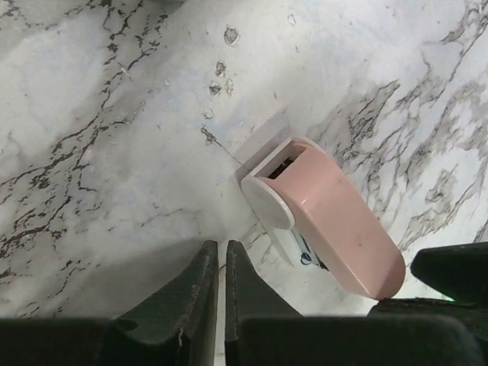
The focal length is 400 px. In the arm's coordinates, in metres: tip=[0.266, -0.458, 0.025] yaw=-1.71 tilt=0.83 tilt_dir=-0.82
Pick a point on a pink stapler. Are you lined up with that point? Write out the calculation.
Pink stapler: at (321, 224)
Where the gripper would land if lowered straight down: (209, 241)
Gap right in the picture ≈ 0.021 m
Gap up in the picture ≈ 0.014 m
Picture right, in the arm's axes = (cos(yaw), sin(yaw)) = (cos(-1.71), sin(-1.71)) = (-0.139, -0.990)
Picture up, in the arm's axes = (-sin(yaw), cos(yaw)) = (0.990, -0.139)
Move = gap right × picture right + gap up × picture up = 0.021 × (-0.139, -0.990) + 0.014 × (0.990, -0.139) = (0.011, -0.023) m
New position = tip + move = (0.266, -0.458) + (0.011, -0.023) = (0.277, -0.481) m
Length of the move = √(0.011² + (-0.023)²) = 0.025 m
Lined up (within 0.02 m)? 0.025 ≥ 0.02, so no
